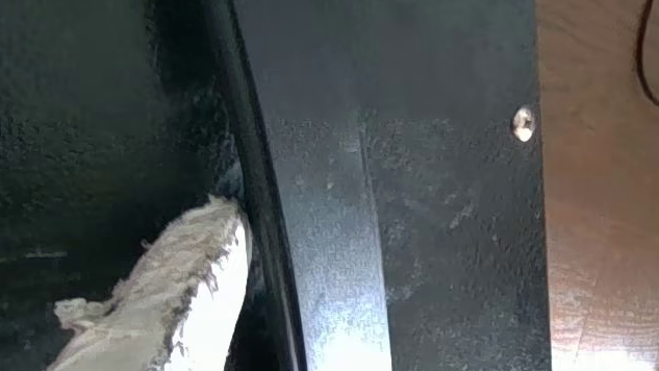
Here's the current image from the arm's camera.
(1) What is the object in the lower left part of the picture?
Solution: A frayed, cloth-like piece
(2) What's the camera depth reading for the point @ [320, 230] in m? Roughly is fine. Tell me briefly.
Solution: About 0.12m.
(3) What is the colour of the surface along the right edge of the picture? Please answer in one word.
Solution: Brown
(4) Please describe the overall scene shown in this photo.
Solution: The photo is a close view of a dark, scuffed object with a raised edge and a small shiny round spot, beside a brown wood-like surface. A pale, frayed, cloth-like item rests against the raised edge at the lower left. Bright light reflects off the surfaces near the bottom, and part of a dark, thin, curved item is visible at the upper right.
